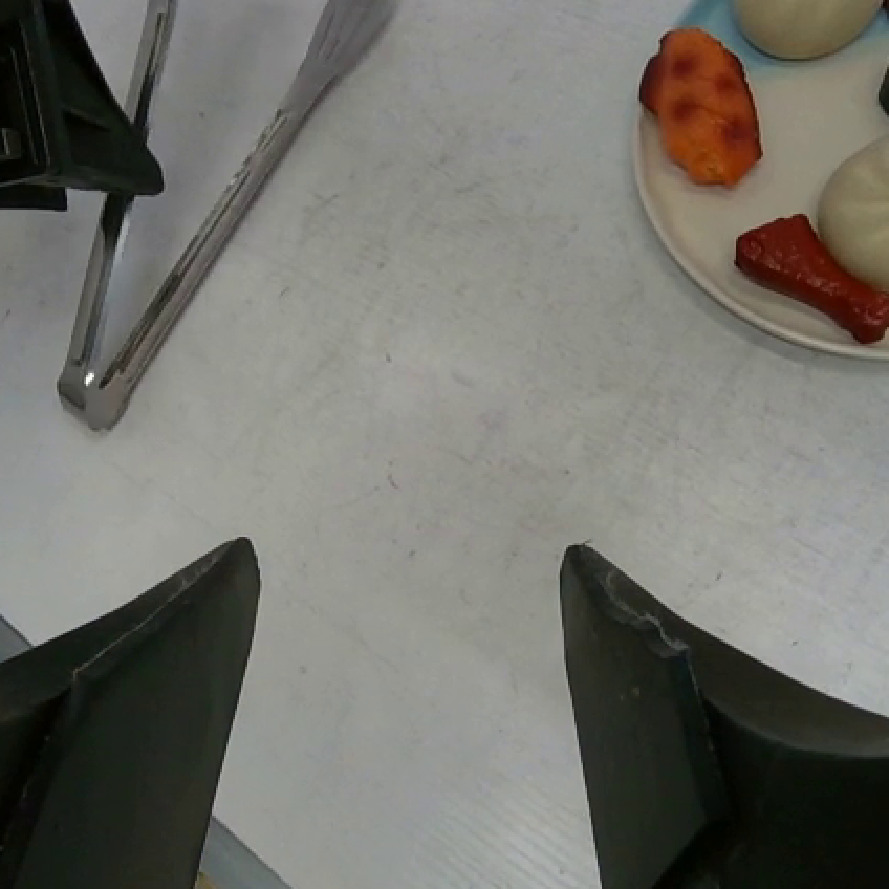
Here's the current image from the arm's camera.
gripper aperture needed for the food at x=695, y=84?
about 3.7 cm
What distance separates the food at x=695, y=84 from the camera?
about 33.2 cm
